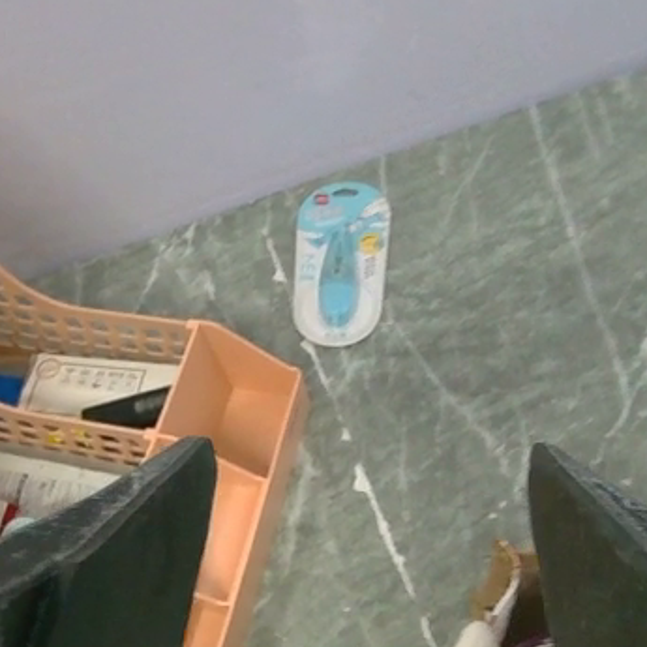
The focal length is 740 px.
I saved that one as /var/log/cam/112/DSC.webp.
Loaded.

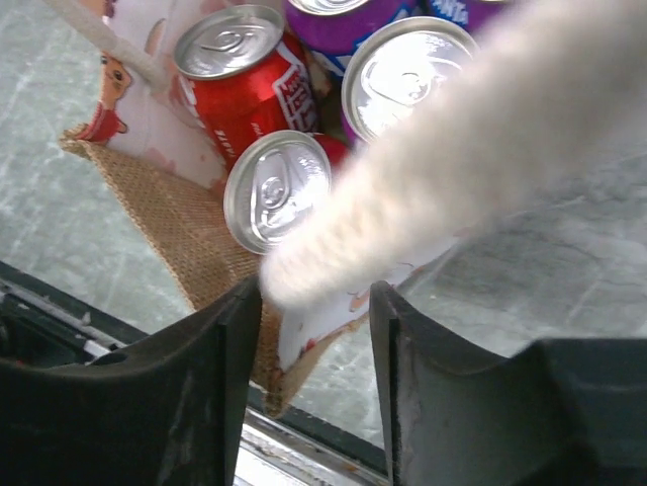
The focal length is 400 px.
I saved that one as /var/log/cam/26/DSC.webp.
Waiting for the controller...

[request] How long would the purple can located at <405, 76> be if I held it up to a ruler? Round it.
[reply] 0.05 m
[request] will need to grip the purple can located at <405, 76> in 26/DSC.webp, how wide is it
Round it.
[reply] 0.03 m
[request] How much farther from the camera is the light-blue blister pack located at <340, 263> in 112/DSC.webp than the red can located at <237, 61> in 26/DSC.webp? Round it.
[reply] 0.43 m
